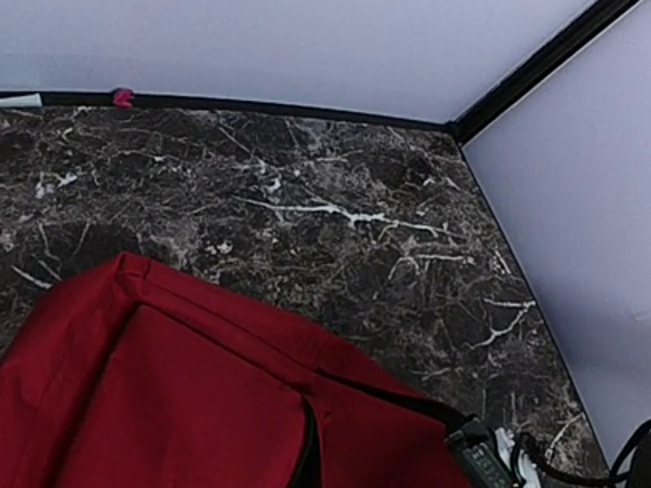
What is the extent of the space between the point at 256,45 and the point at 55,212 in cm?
28.2

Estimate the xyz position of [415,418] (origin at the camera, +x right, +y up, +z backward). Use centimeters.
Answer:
(7.5, -14.7, -44.4)

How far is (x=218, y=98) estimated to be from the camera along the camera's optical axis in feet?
2.046

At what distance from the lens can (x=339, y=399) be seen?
45.5cm

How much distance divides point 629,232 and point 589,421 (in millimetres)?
279

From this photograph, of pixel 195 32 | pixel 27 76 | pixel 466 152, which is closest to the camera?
pixel 27 76

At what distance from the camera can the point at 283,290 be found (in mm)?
517

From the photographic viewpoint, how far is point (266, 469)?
1.126 feet

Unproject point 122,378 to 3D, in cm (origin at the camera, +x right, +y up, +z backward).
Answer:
(-14.0, -8.9, -34.9)

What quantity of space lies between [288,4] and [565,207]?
50.8cm

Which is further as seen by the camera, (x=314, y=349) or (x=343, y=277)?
(x=343, y=277)

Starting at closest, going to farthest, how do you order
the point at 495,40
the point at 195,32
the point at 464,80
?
1. the point at 195,32
2. the point at 495,40
3. the point at 464,80

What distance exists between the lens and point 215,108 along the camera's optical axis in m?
0.592

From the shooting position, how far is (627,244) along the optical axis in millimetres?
701

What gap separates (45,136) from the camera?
1.490 ft

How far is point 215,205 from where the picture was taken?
0.523 metres

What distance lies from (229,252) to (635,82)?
60.4 cm

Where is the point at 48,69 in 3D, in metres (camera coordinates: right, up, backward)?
(-0.272, 0.173, -0.477)

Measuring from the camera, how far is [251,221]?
539mm

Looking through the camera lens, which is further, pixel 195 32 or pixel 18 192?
pixel 195 32

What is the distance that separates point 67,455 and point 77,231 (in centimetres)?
19.5

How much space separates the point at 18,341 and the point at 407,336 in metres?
0.388

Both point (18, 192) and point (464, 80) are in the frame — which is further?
point (464, 80)
